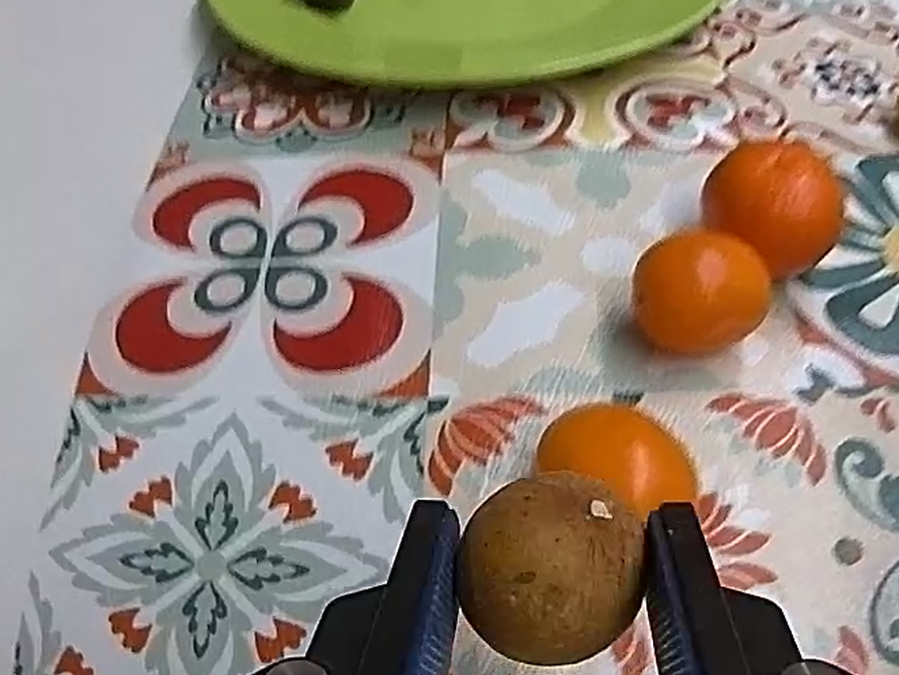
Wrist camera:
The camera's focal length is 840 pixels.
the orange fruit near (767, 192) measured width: 3.8 cm
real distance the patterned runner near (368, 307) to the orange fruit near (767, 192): 11.0 cm
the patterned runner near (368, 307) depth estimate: 22.2 cm
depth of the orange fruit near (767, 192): 21.1 cm
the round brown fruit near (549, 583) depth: 10.6 cm
